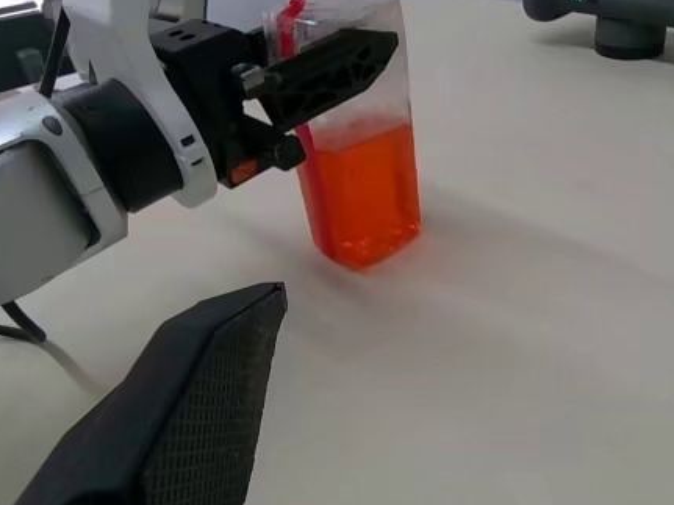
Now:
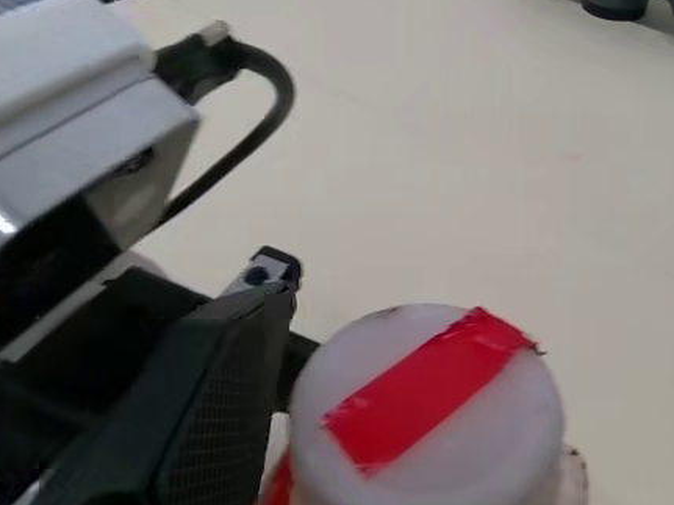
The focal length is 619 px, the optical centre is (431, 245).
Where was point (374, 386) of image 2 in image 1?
moved
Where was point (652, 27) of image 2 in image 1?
[671, 62]
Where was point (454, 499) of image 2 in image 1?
moved
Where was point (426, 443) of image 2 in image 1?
moved
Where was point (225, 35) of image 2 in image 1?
moved
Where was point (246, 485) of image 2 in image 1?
on the gripper
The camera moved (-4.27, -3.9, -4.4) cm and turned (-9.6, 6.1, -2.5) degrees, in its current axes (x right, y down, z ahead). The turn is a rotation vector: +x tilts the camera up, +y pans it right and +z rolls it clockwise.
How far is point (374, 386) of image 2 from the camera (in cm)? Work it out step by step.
Match in image 1: it moved, so can't triangulate
Depth ~ 9.9 cm
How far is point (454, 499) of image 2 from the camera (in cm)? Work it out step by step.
Match in image 1: it moved, so can't triangulate
Depth ~ 8.7 cm
